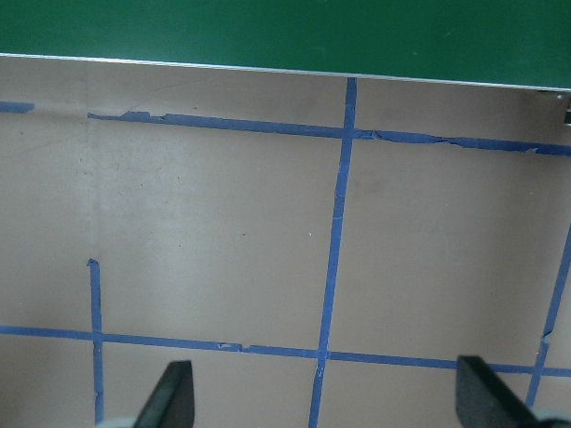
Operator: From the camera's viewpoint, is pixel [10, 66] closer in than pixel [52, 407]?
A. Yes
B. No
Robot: A
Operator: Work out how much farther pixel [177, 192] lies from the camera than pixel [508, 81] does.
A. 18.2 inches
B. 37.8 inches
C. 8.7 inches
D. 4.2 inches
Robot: D
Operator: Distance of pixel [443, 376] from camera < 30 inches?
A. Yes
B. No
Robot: A
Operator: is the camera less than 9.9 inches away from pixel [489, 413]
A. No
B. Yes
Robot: B
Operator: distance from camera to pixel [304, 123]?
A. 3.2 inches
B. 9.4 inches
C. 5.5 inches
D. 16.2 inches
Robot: D
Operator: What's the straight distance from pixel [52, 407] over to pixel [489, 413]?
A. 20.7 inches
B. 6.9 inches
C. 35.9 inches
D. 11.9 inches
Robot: A
